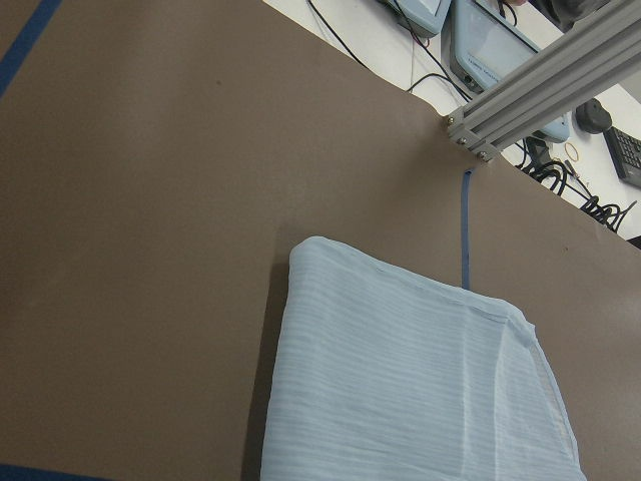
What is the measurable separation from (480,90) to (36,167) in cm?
71.1

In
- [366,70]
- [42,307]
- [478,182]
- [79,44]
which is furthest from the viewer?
[478,182]

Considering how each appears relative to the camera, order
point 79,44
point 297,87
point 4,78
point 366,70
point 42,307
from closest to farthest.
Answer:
point 42,307
point 4,78
point 79,44
point 297,87
point 366,70

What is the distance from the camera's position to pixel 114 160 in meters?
0.298

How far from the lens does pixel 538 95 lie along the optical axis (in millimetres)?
444

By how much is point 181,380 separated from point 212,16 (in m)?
0.292

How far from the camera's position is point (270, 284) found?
332mm

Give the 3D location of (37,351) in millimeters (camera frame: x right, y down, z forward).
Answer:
(-146, 56, 240)

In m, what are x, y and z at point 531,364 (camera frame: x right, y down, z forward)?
(0.208, 0.120, 0.461)

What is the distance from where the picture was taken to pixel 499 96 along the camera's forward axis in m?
0.461

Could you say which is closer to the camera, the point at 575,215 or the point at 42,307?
the point at 42,307

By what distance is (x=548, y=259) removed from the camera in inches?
21.61

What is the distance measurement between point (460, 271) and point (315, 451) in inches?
9.09

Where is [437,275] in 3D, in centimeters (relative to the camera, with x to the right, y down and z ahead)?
(10.8, 3.0, 43.3)

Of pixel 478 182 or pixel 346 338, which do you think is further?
pixel 478 182

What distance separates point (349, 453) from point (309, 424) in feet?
0.118

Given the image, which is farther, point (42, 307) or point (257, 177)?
point (257, 177)

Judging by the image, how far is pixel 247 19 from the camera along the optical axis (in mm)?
409

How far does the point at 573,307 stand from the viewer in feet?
1.782

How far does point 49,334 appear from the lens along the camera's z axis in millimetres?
246

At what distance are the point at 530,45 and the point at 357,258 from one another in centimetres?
79.3

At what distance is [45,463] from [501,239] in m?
0.449

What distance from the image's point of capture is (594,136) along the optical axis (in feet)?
3.372
